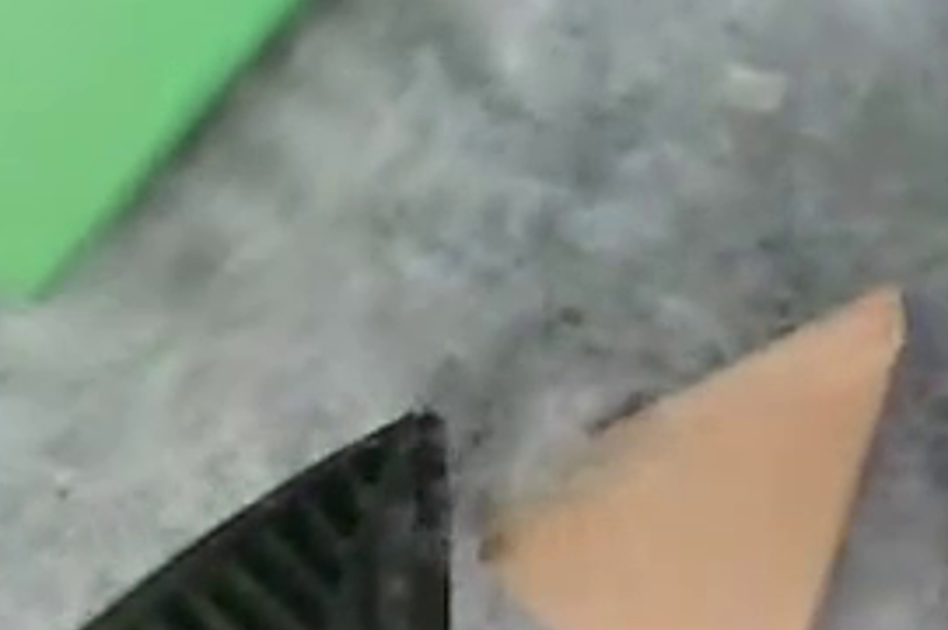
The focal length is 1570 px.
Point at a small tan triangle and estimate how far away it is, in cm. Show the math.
Pixel: (673, 565)
Edge pixels: (574, 475), (830, 560)
Size in the image = √((830 - 574)² + (560 - 475)²) = 270 px
Actual size ≈ 2.0 cm
Depth = focal length · actual size / size in the image = 1570 · 2.0 / 270 = 11.6 cm
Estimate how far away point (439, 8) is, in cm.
10.4
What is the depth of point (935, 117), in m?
0.105
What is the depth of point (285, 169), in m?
0.110
